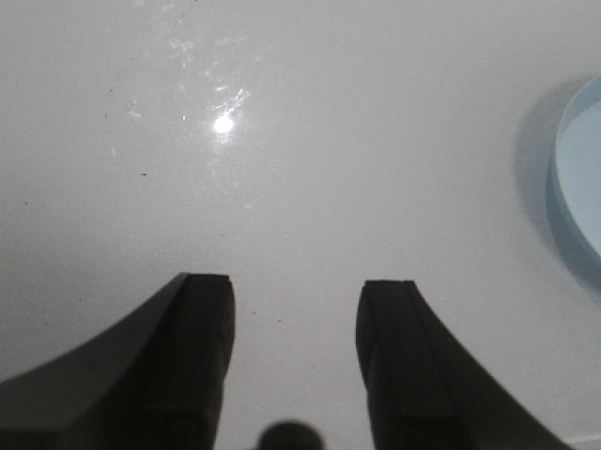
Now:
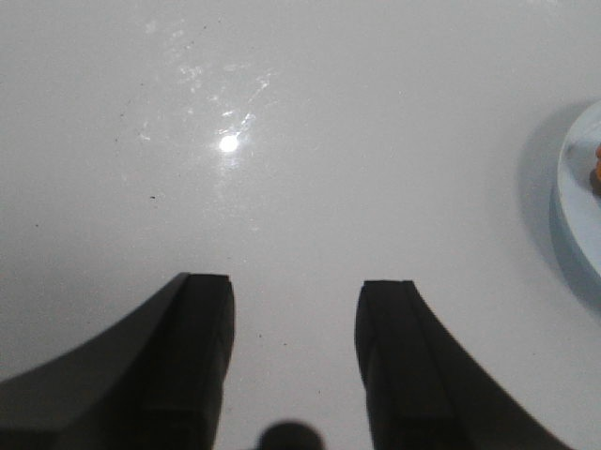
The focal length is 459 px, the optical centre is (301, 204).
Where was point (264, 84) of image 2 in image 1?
[257, 59]
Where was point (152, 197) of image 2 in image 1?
[143, 174]
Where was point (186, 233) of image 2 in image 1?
[178, 211]
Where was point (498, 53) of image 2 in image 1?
[496, 29]
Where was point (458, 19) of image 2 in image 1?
out of view
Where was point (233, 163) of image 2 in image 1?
[226, 140]
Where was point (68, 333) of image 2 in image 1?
[59, 311]
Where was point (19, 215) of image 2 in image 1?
[6, 192]
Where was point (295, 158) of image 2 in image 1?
[289, 135]
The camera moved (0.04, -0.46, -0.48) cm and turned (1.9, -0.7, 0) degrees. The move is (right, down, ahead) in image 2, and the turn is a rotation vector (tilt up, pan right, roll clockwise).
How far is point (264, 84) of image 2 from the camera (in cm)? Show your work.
Match in image 1: (257, 59)
Lens distortion: small
With the camera's turn undone = (257, 59) rotated by (-1.9, 0.7, 0) degrees = (263, 76)
Shift in y = 76 - 84 = -8 px, too small to triangulate
Estimated depth ≈ 34.9 cm
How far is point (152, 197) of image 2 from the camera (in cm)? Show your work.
Match in image 1: (143, 174)
Lens distortion: small
With the camera's turn undone = (143, 174) rotated by (-1.9, 0.7, 0) degrees = (149, 189)
Shift in y = 189 - 197 = -8 px, too small to triangulate
Estimated depth ≈ 30.9 cm
